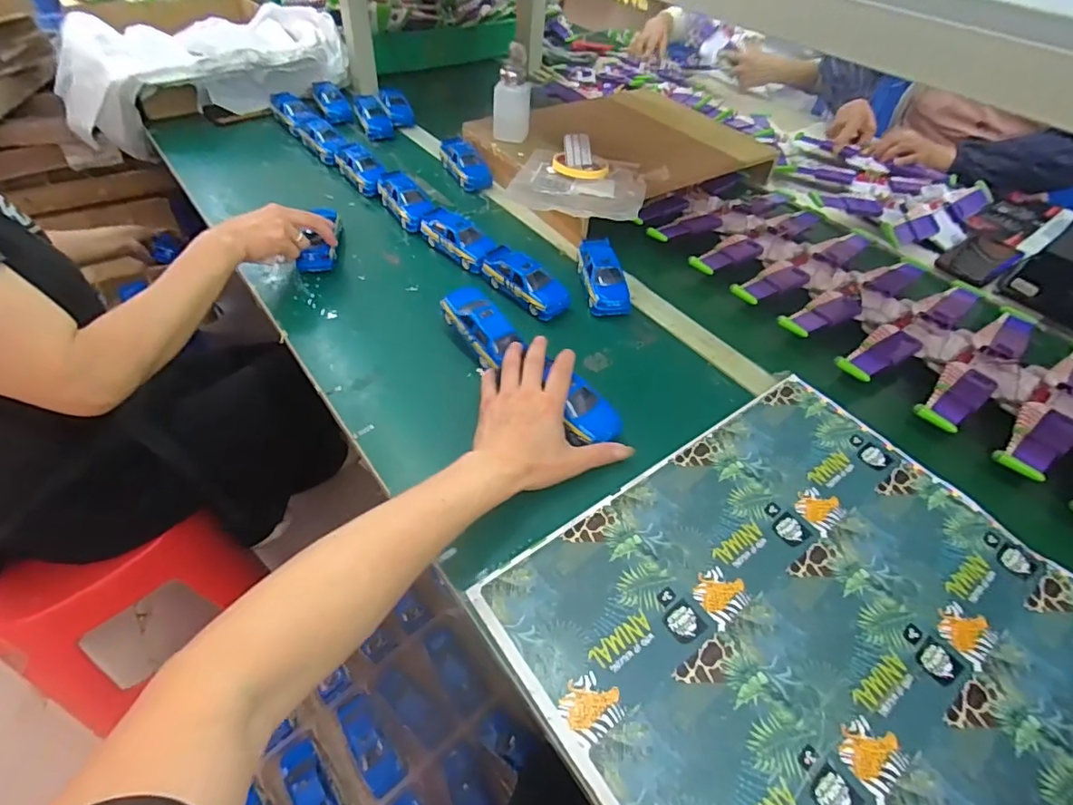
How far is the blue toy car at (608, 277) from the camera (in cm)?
69.8
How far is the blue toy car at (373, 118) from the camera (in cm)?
99.6
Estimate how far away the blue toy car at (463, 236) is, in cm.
73.4
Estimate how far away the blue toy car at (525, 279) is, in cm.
67.8
